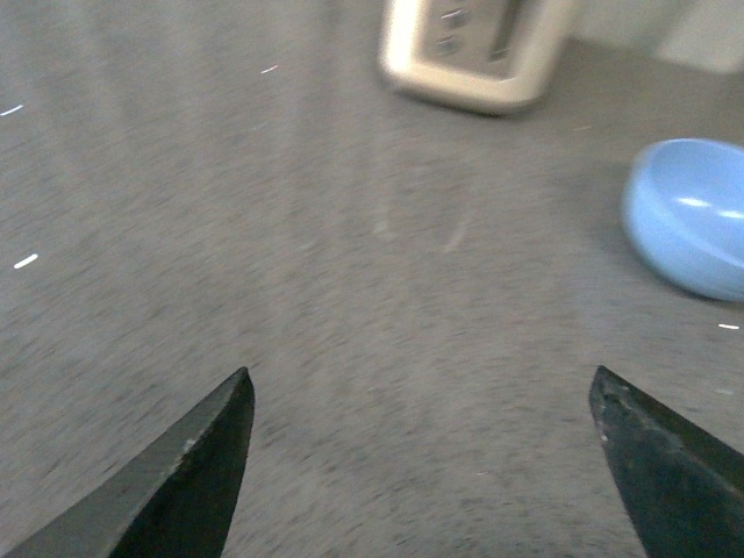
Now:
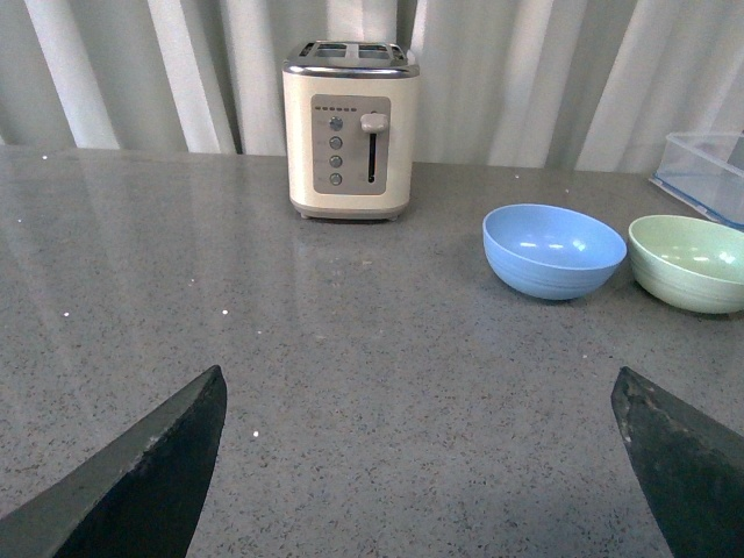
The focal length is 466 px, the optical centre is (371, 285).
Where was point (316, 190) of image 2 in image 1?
[418, 57]
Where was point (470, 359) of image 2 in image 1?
[562, 356]
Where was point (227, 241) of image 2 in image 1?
[293, 104]
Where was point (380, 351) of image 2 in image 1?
[447, 313]
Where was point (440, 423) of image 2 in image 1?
[499, 444]
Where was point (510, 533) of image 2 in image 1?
out of view
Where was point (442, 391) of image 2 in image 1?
[514, 395]
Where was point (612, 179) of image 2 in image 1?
out of view
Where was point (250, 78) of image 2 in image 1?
out of view
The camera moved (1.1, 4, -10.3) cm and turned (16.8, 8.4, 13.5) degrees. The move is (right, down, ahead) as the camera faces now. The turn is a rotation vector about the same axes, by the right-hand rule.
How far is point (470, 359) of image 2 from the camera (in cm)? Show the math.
In image 1: (562, 356)
Lens distortion: small
With the camera's turn undone = (562, 356) rotated by (-16.8, -8.4, -13.5) degrees = (525, 456)
Disparity in y = 456 − 359 = 97 px
Pixels from centre = 456 − 285 = 171 px
Depth = (focal length × move down − pixels from centre × move ahead) / disparity = (466 × 4 − 171 × (-10.3)) / 97 = (1864 − (-1761.3)) / 97 = 3625.3 / 97 = 37.4 cm
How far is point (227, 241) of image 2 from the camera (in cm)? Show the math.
In image 1: (293, 104)
Lens distortion: small
With the camera's turn undone = (293, 104) rotated by (-16.8, -8.4, -13.5) degrees = (204, 274)
Disparity in y = 274 − 241 = 33 px
Pixels from centre = 274 − 285 = -11 px
Depth = (focal length × move down − pixels from centre × move ahead) / disparity = (466 × 4 − (-11) × (-10.3)) / 33 = (1864 − 113.3) / 33 = 1750.7 / 33 = 53.1 cm
